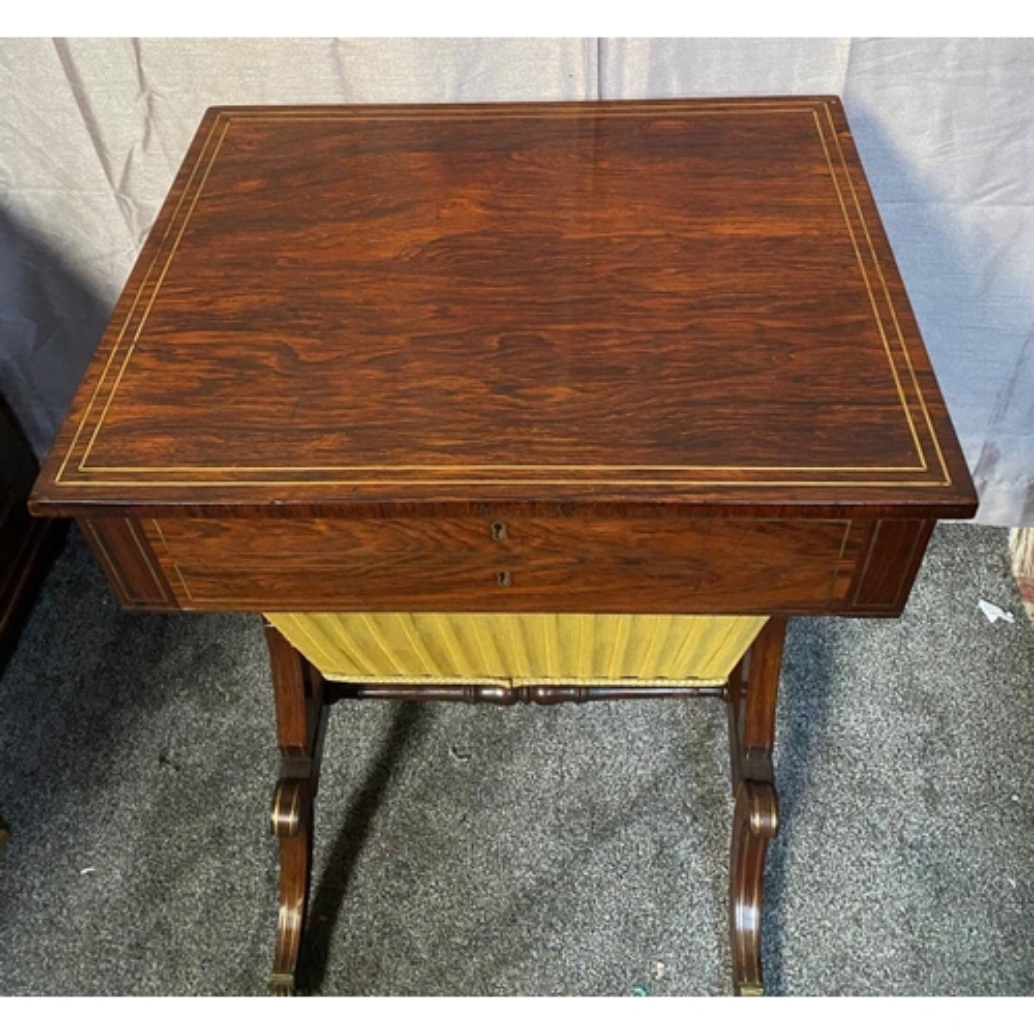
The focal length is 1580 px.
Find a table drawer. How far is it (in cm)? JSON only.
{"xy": [520, 563], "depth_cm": 101.4}
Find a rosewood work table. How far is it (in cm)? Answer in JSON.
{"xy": [520, 412], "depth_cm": 101.5}
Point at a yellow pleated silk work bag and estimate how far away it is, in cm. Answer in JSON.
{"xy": [524, 646], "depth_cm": 122.6}
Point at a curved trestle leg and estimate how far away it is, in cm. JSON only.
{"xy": [753, 797], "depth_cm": 128.0}
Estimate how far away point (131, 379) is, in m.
1.052
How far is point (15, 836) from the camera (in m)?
1.485
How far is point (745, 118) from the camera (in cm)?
126.4
